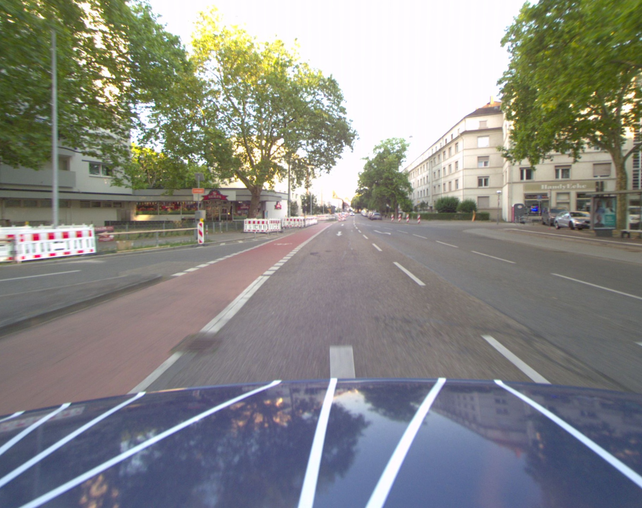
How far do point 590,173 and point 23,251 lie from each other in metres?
47.2

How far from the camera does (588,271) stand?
8751mm

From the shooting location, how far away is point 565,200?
3473 centimetres

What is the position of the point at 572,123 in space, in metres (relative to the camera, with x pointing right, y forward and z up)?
(16.05, 18.88, 8.27)

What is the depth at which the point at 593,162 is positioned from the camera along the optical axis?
109 ft

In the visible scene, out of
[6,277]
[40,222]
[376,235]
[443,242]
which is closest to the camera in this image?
[6,277]

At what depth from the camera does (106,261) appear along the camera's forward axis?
12.3 metres

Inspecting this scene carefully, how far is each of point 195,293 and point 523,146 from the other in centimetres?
2607

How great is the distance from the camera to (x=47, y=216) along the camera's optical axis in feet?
91.2

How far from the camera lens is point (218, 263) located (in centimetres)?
1092

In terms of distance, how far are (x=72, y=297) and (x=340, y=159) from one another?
23733mm

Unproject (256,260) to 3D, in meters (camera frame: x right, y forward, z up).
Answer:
(-2.26, 11.55, -0.18)

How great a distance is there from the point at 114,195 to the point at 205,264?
84.8 feet

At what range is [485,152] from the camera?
149 ft

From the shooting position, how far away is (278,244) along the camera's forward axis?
17.2m

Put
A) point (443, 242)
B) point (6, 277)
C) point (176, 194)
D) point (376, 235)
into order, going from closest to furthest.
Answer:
point (6, 277), point (443, 242), point (376, 235), point (176, 194)

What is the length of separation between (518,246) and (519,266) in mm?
7469

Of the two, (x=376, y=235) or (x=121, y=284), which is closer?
(x=121, y=284)

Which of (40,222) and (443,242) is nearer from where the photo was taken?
(443,242)

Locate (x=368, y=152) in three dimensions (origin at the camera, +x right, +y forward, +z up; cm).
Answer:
(958, 6169, 2038)

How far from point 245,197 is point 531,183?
33.0m

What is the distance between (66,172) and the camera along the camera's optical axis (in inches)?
1111

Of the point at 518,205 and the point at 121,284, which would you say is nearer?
the point at 121,284
